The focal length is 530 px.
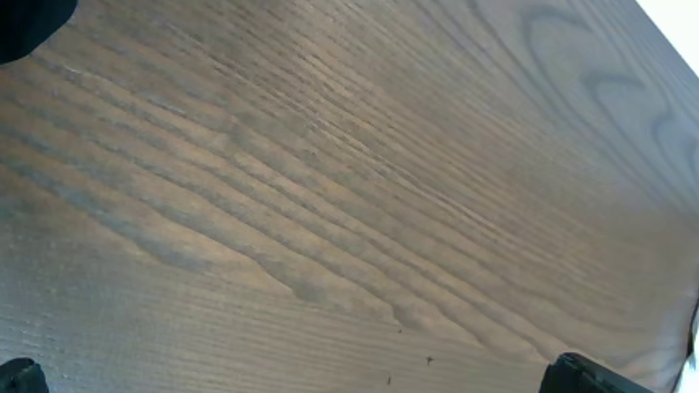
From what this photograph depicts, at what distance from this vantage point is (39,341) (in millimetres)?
215

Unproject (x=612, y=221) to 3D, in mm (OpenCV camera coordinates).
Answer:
(248, 24, 527)

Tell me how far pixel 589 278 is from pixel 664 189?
16.8 centimetres

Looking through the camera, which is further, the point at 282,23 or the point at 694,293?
the point at 694,293

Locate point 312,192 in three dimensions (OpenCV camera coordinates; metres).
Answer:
(-0.022, -0.002, 0.303)

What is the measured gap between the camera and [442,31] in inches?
14.28

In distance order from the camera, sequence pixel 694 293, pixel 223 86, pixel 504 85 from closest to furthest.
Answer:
1. pixel 223 86
2. pixel 504 85
3. pixel 694 293

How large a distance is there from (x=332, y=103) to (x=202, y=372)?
16.5 cm

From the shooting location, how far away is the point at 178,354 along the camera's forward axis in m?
0.256

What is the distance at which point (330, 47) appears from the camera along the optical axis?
304 mm

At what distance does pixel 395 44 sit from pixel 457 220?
0.429ft

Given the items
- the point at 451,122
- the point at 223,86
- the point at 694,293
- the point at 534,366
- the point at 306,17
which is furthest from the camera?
the point at 694,293

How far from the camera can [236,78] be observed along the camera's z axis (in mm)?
267

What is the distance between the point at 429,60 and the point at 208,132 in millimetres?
167

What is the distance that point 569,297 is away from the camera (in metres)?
0.489

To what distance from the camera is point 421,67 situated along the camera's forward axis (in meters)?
0.352

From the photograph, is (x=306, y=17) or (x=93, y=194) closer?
(x=93, y=194)

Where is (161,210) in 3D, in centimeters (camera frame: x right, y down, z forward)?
(-9.0, 0.7, 24.6)

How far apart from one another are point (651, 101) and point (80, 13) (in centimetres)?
54.4

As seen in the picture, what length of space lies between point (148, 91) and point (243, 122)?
51mm

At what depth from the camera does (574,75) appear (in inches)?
18.46

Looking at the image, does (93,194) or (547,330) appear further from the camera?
(547,330)

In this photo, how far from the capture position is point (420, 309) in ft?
1.202
